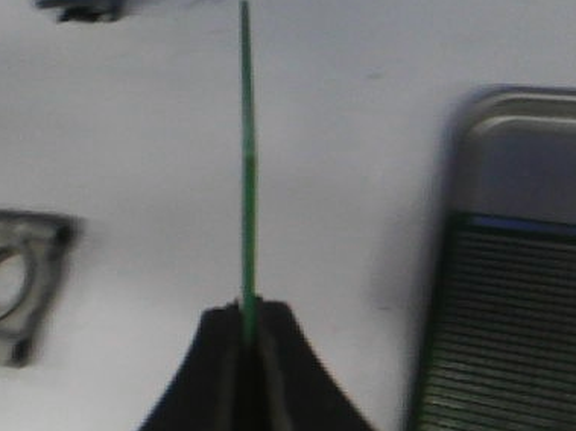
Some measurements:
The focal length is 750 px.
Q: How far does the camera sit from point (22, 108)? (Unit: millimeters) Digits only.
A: 305
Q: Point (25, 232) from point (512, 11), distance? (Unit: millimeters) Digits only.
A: 189
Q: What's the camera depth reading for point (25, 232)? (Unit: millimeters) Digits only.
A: 271
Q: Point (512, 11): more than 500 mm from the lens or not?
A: no
